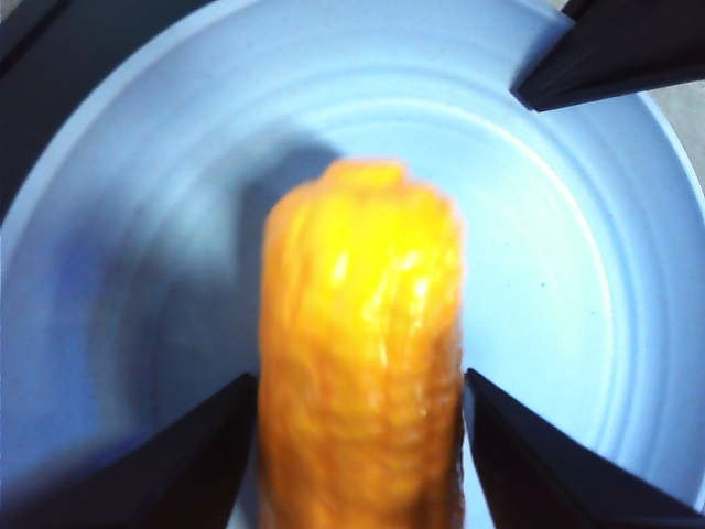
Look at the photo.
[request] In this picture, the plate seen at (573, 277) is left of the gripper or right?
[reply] right
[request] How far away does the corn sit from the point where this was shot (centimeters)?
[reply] 10.2cm
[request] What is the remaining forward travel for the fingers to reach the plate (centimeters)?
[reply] 5.8cm
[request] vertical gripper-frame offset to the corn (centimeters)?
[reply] 1.6cm up
